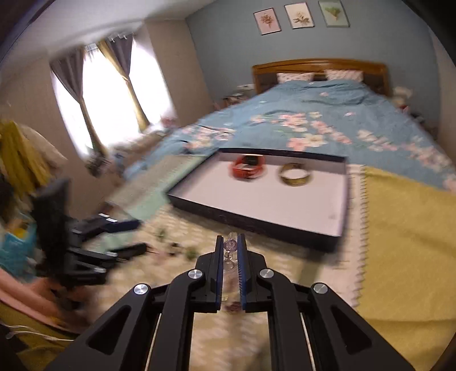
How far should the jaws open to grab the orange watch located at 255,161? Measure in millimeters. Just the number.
67
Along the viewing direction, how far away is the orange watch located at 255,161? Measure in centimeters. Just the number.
35.1
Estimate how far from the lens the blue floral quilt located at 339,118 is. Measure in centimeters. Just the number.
74.0
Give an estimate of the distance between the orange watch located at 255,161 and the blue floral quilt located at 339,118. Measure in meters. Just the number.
0.760
